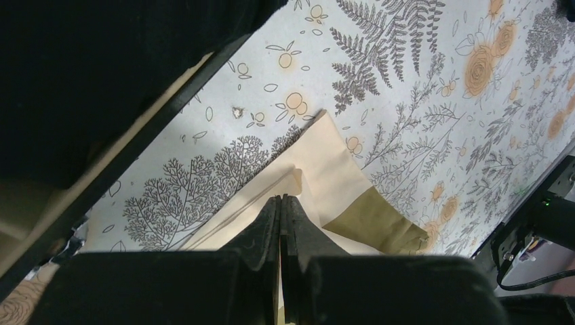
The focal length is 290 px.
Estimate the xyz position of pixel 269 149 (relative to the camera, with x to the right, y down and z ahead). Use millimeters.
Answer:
(-12, -10, 180)

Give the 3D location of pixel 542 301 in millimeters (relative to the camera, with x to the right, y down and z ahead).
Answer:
(182, 97, 207)

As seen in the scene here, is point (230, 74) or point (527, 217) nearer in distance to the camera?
point (230, 74)

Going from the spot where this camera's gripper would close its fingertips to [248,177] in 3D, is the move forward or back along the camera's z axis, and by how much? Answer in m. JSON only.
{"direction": "forward", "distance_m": 0.029}

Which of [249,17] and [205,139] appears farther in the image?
[205,139]

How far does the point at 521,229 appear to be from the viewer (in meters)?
0.406

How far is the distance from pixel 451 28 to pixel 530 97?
0.178 meters

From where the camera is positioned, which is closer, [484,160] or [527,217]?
[484,160]

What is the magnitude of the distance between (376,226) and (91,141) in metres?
0.218

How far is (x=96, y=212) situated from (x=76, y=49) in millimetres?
97

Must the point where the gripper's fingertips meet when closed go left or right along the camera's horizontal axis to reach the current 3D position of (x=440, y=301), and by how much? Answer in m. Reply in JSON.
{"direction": "right", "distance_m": 0.018}

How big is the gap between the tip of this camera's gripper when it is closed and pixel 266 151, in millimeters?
42

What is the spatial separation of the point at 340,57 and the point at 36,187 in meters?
0.165

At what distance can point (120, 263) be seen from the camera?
0.033m

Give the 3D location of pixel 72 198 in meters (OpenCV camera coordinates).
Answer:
(-0.070, 0.011, 0.093)

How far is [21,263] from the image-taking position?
0.299 feet

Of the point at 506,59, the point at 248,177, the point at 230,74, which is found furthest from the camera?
the point at 506,59

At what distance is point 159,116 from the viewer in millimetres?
99

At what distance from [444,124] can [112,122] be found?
26.1cm

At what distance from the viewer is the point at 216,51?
102 millimetres

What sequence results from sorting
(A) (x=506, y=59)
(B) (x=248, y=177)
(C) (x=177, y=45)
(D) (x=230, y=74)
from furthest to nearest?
(A) (x=506, y=59) > (B) (x=248, y=177) > (D) (x=230, y=74) > (C) (x=177, y=45)

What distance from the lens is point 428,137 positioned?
255 millimetres

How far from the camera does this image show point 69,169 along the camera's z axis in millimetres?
89

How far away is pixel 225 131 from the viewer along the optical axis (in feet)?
0.532

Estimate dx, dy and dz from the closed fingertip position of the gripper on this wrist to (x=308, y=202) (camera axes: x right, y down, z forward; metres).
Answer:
(0.016, 0.007, 0.055)

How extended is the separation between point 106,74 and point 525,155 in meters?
0.455

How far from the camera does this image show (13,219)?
8.9 cm
